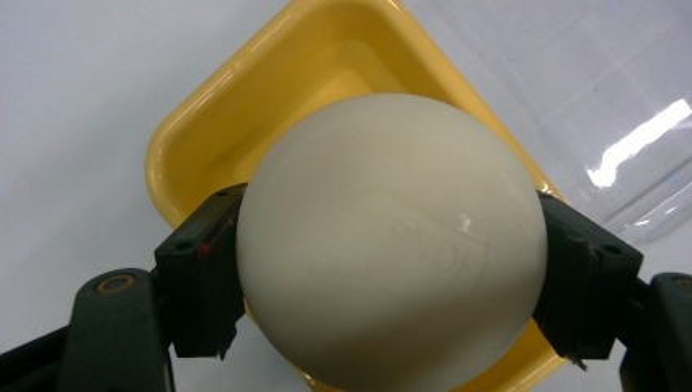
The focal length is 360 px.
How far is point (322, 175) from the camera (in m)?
0.069
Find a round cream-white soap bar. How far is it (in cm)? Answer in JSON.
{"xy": [392, 245], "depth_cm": 6.6}
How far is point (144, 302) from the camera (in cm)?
6.0
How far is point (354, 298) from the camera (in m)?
0.067
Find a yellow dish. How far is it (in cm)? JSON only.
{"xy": [337, 49], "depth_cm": 12.0}
